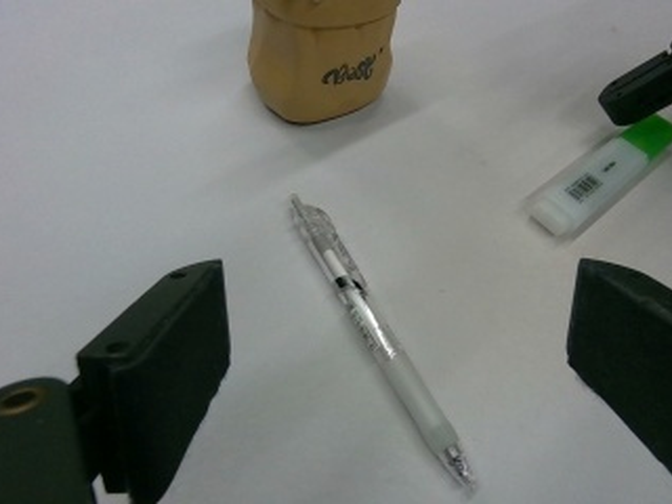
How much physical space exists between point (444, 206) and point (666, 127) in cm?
15.3

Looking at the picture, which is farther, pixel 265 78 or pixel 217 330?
pixel 265 78

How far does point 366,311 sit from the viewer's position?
19.2 cm

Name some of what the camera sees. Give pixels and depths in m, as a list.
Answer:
- pen (376, 334): 0.186 m

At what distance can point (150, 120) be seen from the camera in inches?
10.26

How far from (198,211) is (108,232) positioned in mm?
41

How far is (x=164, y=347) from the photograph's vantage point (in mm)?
73

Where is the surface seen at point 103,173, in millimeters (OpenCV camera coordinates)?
(-117, -40, 237)

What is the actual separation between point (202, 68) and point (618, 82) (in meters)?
0.25

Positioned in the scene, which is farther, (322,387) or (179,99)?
(179,99)

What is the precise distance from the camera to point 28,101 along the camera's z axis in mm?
264

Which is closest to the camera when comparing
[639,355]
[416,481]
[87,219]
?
[639,355]

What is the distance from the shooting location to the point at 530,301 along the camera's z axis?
209 millimetres

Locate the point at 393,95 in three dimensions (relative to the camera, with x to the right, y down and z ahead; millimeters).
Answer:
(37, -100, 289)

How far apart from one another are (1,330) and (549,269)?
242 mm

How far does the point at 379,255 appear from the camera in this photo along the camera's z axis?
0.716 feet

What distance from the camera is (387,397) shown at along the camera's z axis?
180 mm

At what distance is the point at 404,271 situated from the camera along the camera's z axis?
0.21 meters
